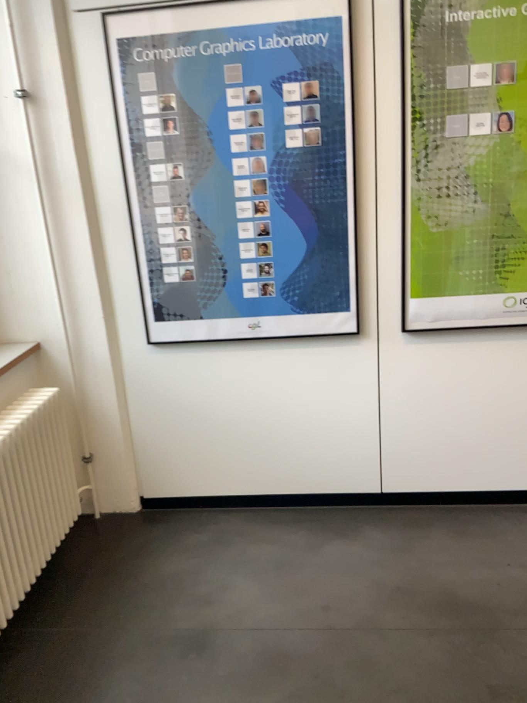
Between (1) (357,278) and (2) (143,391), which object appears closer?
(1) (357,278)

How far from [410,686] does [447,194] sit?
172 centimetres

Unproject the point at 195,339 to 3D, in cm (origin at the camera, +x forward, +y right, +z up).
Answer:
(268, -29, 5)

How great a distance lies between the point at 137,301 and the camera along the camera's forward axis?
2.65 metres

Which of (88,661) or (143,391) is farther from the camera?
(143,391)

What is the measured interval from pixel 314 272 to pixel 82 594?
157cm

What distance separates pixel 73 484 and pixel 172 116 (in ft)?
5.27

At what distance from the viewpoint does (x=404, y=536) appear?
264cm

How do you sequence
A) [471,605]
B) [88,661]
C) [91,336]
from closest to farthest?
1. [88,661]
2. [471,605]
3. [91,336]

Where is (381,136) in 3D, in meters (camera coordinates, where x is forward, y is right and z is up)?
(2.37, 0.45, 0.82)

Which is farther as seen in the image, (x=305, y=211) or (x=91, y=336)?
(x=91, y=336)

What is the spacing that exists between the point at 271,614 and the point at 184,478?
0.84 metres

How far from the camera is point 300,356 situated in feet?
8.81

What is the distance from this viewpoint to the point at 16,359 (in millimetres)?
2517

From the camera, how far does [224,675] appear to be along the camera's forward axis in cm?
200

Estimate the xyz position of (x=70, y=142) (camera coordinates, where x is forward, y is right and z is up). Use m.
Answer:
(2.45, -0.76, 0.83)

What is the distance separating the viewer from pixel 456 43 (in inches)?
88.1

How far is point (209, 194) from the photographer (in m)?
2.47

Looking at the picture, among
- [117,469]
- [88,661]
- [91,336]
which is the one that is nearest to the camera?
[88,661]

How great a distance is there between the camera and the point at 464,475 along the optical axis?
2.80 meters

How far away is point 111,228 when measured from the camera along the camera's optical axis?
256cm

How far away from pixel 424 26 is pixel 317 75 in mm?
411

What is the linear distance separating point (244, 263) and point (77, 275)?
71cm
